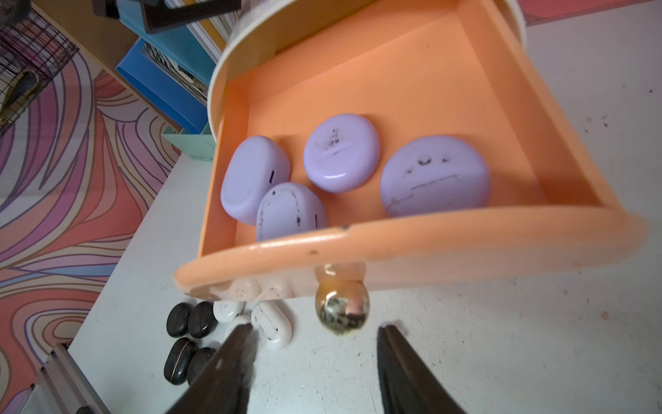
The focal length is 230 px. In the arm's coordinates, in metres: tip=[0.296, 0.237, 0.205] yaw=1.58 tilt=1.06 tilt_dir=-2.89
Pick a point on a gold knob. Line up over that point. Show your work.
Gold knob: pixel (340, 311)
Spot straight below the gripper: (393, 351)
Gap right in the image ≈ 0.012 m, after correcting for the viewing angle (in raw pixels, the point is left of the landing spot)
Gap up in the image ≈ 0.008 m
Image right, in the arm's axes = (cos(yaw), sin(yaw)) = (cos(1.58), sin(1.58)) = (-0.009, 1.000)
Image up, in the arm's axes = (-sin(yaw), cos(yaw)) = (-1.000, -0.009)
Move = gap right × image right + gap up × image up = 0.012 × (-0.009, 1.000) + 0.008 × (-1.000, -0.009) = (-0.008, 0.012) m
New position = tip + move = (0.296, 0.237) + (-0.008, 0.012) = (0.288, 0.249) m
Length of the move = √((-0.008)² + 0.012²) = 0.014 m
Lined up before the move (within 0.02 m)? 0.014 < 0.02, so yes
